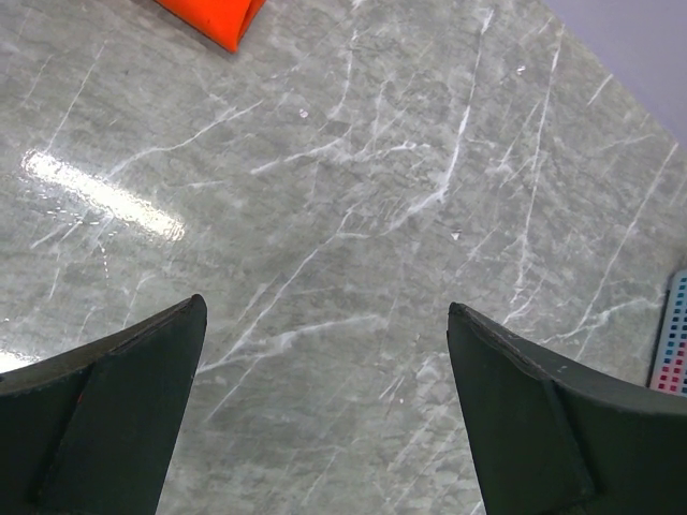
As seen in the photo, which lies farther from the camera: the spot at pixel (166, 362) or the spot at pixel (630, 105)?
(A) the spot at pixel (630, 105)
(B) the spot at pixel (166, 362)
A
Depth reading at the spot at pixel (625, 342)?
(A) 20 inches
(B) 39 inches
A
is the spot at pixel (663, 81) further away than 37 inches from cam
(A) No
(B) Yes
A
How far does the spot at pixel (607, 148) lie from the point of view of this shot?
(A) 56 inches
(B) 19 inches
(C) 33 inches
B
